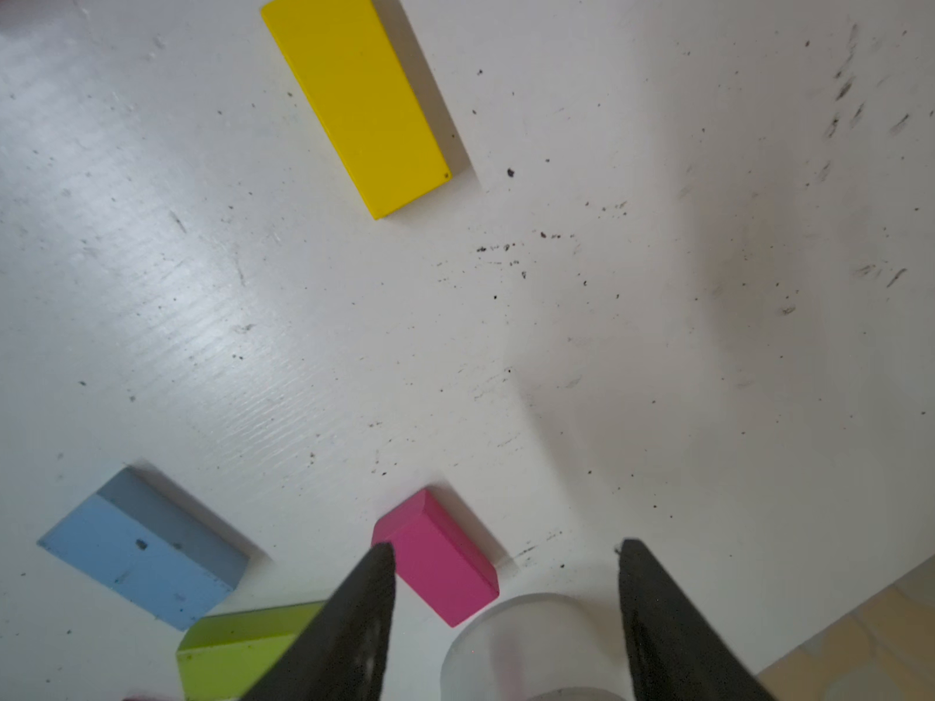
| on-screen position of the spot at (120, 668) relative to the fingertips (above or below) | below |
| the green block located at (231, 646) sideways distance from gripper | left by 11.6 centimeters |
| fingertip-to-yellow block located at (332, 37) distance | 14.8 centimeters |
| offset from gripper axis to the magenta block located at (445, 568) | left by 2.7 centimeters / down by 7.5 centimeters |
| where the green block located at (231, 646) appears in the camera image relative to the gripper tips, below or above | below |
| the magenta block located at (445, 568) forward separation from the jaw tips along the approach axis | 5.3 centimeters |
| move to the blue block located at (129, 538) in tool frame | left by 13.8 centimeters / down by 3.6 centimeters / forward by 3.6 centimeters |
